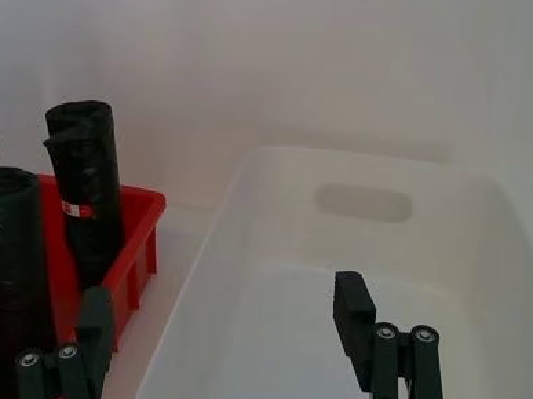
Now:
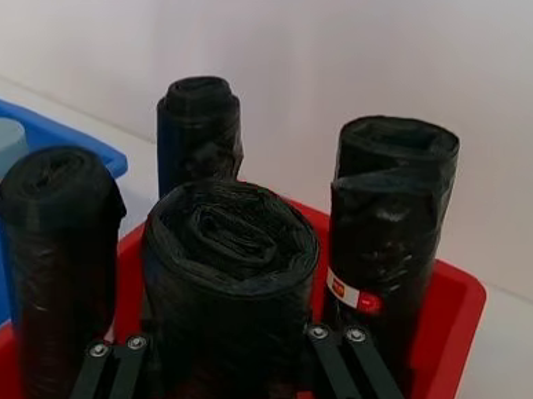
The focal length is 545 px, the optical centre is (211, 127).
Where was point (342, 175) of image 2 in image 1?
[49, 137]
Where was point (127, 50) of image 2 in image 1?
out of view
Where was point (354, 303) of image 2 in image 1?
[77, 213]
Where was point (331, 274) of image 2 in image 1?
[62, 202]
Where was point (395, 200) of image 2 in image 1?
[79, 144]
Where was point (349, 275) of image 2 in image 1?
[70, 198]
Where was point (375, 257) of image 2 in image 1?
[79, 181]
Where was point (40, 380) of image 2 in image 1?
out of view
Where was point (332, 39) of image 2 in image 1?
[62, 64]
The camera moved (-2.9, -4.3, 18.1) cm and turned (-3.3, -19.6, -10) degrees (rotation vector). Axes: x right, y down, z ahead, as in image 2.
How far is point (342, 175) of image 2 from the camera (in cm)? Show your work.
In image 1: (49, 137)
Lens distortion: small
Without the rotation = (49, 137) rotated by (3.3, 19.6, 10) degrees = (242, 94)
Parallax in x = 242 − 342 = -100 px
Pixels from centre = 242 − 211 = 31 px
Depth = (focal length × move right − pixels from centre × move ahead) / parallax = (545 × (-2.9) − 31 × 18.1) / (-100) = (-1580.5 − 561.1) / (-100) = -2141.6 / (-100) = 21.4 cm
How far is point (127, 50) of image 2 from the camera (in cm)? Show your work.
In image 1: out of view, so can't triangulate
Depth by eye ≈ 51.9 cm
